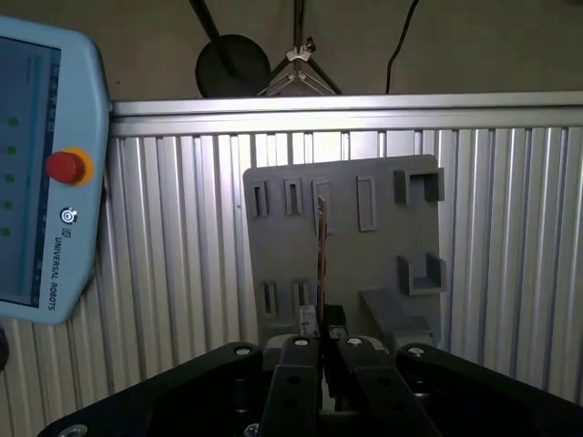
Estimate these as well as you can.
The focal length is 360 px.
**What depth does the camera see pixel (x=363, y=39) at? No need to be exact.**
1.10 meters

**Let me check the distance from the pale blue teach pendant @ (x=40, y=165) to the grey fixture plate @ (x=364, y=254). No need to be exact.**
0.34 meters

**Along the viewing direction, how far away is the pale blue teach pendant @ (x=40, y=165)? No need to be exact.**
0.35 meters

